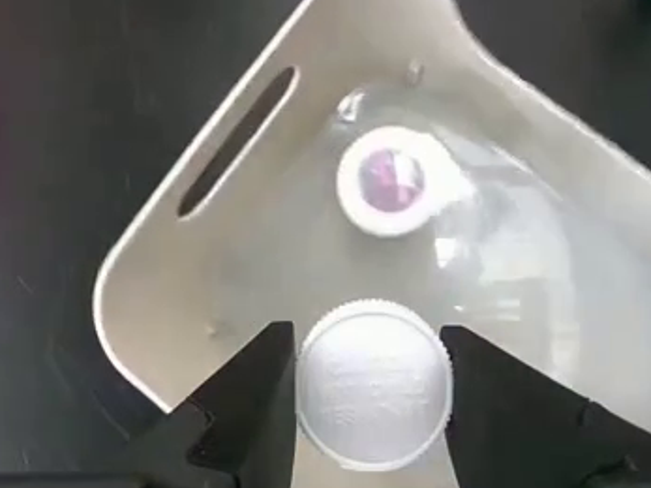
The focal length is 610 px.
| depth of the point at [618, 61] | 23.4 cm |
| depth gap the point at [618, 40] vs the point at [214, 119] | 6.9 cm |
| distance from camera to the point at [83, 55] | 25.4 cm |
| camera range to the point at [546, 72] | 23.7 cm |
